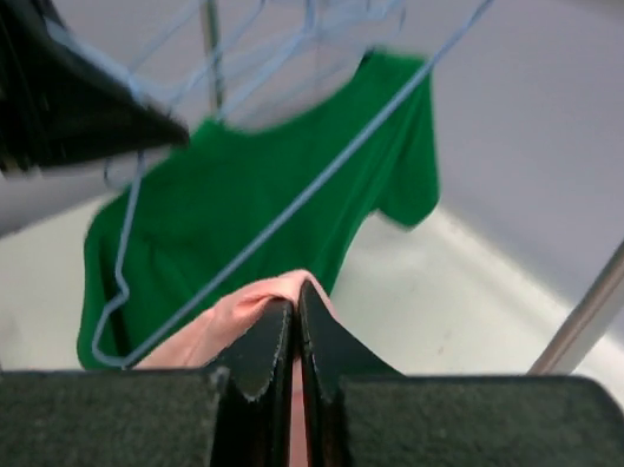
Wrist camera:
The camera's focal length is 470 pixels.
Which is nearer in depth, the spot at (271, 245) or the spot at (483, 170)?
spot at (271, 245)
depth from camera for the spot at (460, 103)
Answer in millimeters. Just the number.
733
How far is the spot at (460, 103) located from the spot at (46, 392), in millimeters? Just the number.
776
